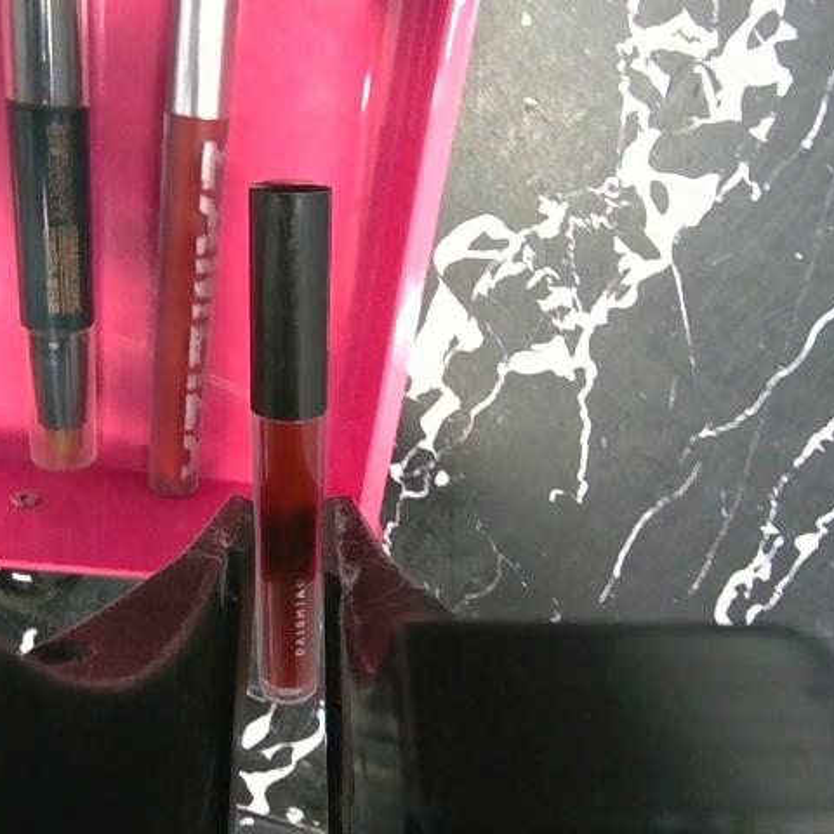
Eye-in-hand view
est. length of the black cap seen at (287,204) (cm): 4
